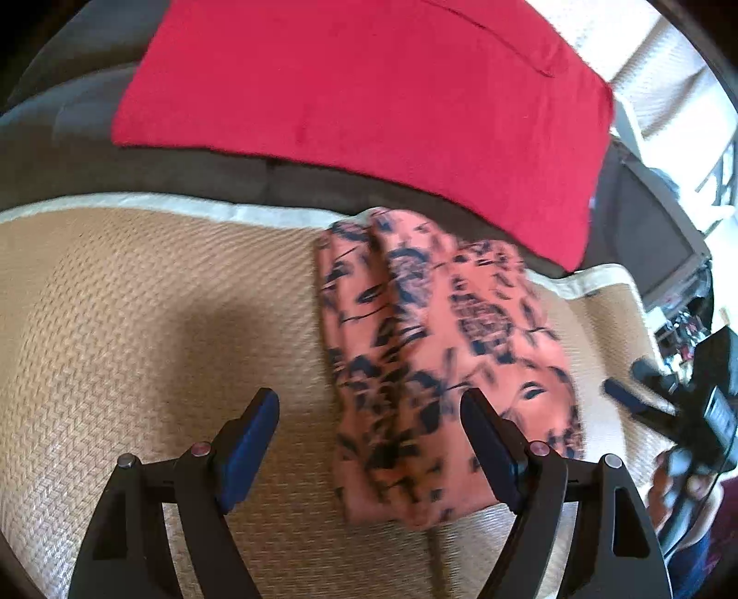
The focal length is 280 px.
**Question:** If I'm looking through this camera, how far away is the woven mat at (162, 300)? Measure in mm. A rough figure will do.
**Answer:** 199 millimetres

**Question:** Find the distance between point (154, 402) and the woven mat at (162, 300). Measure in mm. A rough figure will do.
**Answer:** 90 millimetres

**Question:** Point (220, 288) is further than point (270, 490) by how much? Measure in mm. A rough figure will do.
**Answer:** 66 millimetres

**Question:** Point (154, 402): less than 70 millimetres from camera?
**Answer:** No

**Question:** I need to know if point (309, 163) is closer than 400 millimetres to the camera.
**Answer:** Yes

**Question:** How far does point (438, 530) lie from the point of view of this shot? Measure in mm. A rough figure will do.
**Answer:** 182 millimetres

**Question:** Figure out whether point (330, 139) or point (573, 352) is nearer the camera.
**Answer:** Point (330, 139)

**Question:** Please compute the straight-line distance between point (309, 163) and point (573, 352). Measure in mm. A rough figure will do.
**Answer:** 509 millimetres

